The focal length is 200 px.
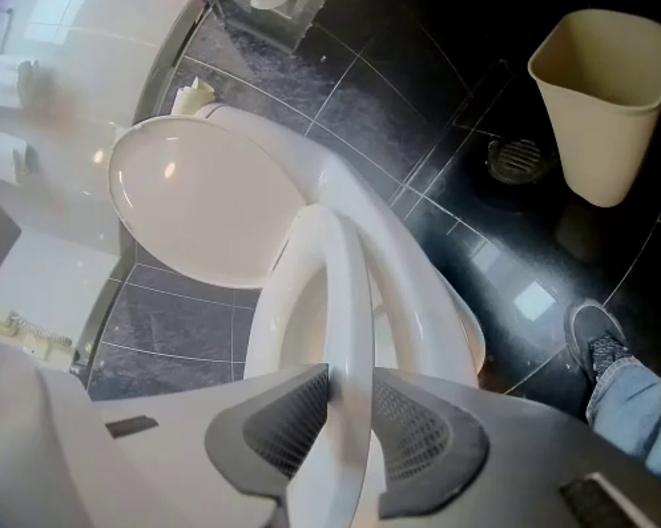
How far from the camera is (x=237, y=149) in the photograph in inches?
12.61

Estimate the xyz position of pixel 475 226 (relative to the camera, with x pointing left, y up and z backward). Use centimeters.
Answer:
(-41.0, 10.8, -48.3)

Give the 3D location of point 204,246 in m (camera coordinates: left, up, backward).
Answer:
(0.290, 0.040, -0.427)

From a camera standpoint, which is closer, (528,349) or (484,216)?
(528,349)

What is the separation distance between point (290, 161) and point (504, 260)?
21.90 inches

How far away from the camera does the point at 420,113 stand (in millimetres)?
550

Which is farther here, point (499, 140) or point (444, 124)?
point (444, 124)

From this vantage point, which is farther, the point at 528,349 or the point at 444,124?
the point at 444,124

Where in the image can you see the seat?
(330,305)

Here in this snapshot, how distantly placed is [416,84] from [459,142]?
245 millimetres

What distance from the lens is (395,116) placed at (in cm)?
54.8

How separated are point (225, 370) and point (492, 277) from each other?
818 mm

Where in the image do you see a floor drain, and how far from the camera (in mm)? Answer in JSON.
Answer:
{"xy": [516, 158], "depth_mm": 392}

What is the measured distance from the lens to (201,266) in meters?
0.451

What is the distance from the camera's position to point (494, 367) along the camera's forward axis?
0.370 metres

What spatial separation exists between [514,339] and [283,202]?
0.606 meters

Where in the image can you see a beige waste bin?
(603,100)

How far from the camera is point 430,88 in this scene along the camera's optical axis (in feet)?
1.615

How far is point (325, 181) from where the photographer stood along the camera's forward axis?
395 mm

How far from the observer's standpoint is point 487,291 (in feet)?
1.406
